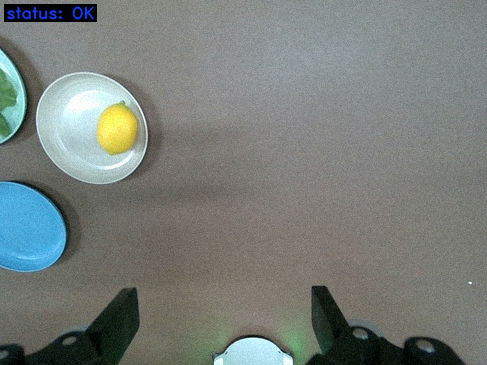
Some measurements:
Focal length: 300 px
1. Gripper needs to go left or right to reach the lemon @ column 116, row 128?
Left.
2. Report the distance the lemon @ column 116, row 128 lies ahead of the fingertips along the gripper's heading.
Roughly 13.2 in.
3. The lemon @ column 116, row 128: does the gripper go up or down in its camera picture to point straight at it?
Up.
